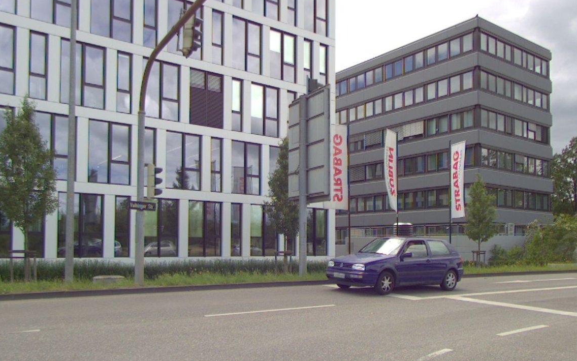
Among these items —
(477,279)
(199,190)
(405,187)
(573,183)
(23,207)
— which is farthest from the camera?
(573,183)

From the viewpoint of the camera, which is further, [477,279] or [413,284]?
[477,279]

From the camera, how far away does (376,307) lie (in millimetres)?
9604

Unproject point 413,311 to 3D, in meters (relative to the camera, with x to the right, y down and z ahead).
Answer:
(2.31, 2.33, 9.23)

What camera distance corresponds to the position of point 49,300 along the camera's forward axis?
935 centimetres

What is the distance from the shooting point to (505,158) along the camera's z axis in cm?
4941

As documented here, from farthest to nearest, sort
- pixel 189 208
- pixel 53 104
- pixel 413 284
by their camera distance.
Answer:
pixel 189 208 > pixel 53 104 > pixel 413 284

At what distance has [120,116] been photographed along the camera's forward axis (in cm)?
2504

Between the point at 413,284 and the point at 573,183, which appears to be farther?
the point at 573,183

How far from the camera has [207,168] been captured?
27836 mm

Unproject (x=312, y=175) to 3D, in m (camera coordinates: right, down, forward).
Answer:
(0.74, -0.15, 15.94)

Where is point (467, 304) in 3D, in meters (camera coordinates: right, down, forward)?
(3.55, 2.39, 10.00)

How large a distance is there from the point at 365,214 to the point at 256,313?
4752 cm

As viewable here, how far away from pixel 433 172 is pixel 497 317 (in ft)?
135

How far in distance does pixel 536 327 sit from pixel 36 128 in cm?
1699

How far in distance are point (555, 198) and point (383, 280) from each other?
68.0 metres

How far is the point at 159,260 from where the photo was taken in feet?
80.9

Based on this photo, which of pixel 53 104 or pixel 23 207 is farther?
pixel 53 104

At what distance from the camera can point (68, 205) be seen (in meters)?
11.7

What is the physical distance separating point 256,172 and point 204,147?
3.86m

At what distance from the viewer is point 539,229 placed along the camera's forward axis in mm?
33963

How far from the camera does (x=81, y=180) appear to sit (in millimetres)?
23519

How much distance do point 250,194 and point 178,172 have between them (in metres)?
6.31
